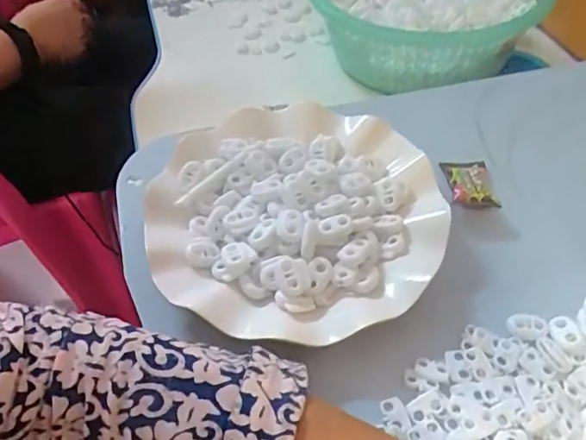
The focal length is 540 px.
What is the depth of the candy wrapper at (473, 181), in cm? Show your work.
Edge pixels: (438, 164), (501, 206)
True size ≈ 5.2 cm
Apparent size = √((501 − 438)² + (206 − 164)²) = 76 px
Depth = focal length × true size / apparent size = 540 × 5.2 / 76 = 36.9 cm
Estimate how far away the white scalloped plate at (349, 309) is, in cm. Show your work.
Edge pixels: (144, 224), (451, 224)
True size ≈ 19.3 cm
Apparent size = 451 − 144 = 307 px
Depth = focal length × true size / apparent size = 540 × 19.3 / 307 = 33.9 cm
